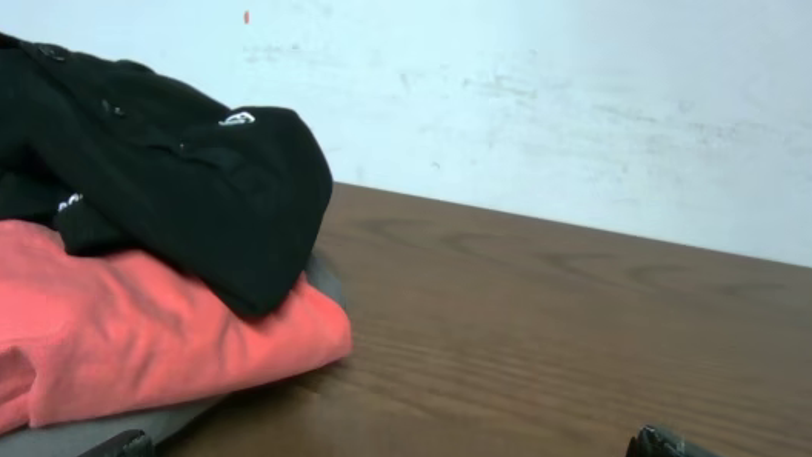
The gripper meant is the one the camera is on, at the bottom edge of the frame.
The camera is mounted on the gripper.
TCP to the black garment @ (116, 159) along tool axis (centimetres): 15.6
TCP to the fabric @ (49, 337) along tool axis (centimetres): 8.4
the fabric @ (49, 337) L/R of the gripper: left
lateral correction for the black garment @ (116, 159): left
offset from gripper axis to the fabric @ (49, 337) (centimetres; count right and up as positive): [-12.7, -2.9]
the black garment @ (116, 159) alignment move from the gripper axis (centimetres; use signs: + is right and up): [-12.7, 2.1]
